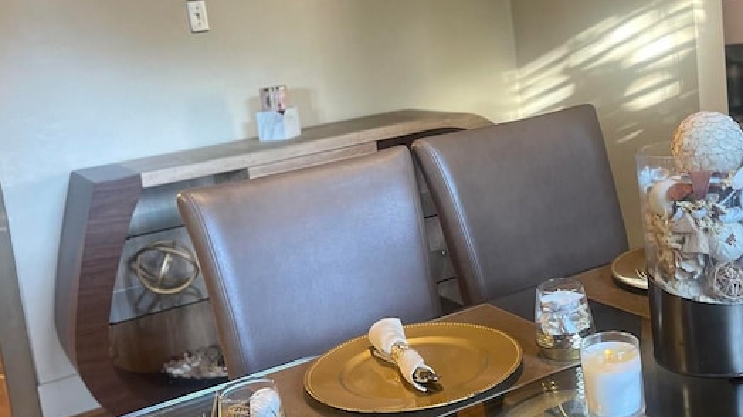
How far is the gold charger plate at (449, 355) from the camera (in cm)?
120.2
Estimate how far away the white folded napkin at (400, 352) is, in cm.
124.3
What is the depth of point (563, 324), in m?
1.225
